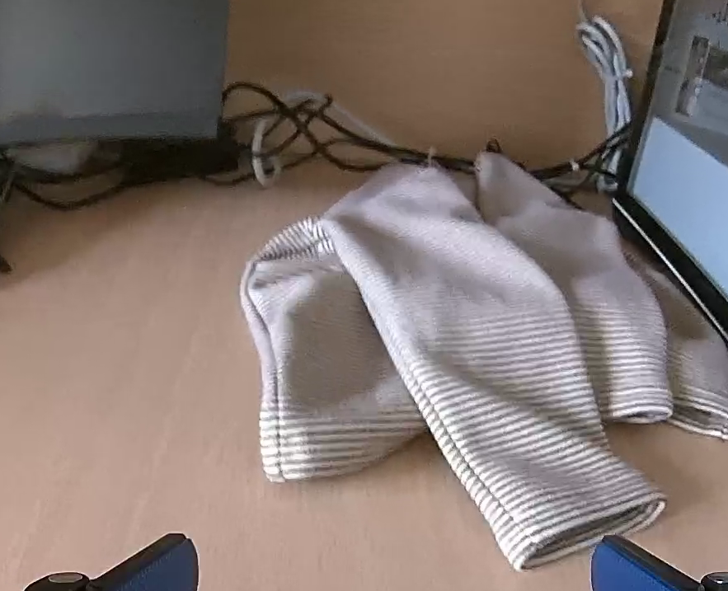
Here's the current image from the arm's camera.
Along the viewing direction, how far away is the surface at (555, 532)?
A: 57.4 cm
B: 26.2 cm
B: 26.2 cm
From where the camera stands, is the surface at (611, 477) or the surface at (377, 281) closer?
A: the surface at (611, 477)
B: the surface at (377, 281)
A: the surface at (611, 477)
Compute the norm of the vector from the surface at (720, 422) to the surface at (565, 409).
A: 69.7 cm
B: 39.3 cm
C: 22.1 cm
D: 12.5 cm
D: 12.5 cm
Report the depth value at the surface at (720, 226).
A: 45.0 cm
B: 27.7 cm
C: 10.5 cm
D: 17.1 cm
A: 45.0 cm
